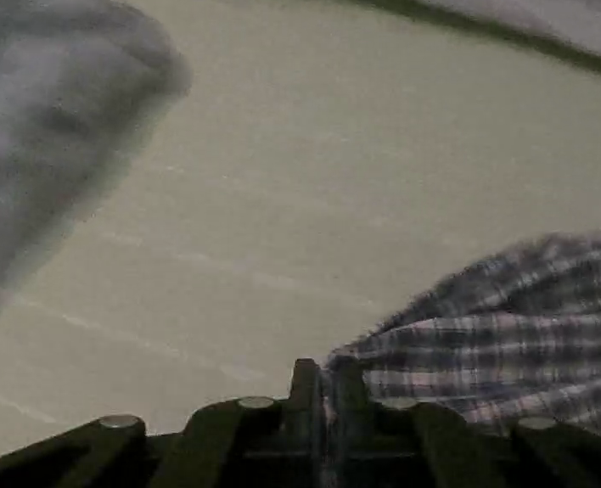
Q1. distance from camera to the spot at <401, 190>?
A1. 30.7 cm

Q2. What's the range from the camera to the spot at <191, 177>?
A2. 31.2 cm

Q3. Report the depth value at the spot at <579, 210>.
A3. 29.9 cm

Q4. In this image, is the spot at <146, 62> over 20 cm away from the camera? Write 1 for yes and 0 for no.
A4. 1

